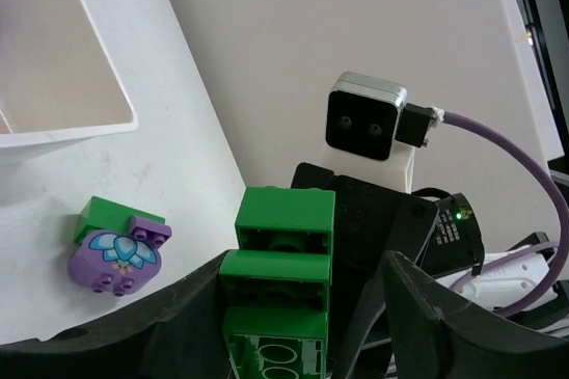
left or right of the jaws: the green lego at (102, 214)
left
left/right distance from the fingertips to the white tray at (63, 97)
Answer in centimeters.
19.8 to the left
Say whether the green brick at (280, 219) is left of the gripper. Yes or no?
yes
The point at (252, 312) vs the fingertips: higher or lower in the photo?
lower
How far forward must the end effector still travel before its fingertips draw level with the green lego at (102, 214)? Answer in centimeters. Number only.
12.7
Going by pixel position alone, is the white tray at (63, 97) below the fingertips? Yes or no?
no
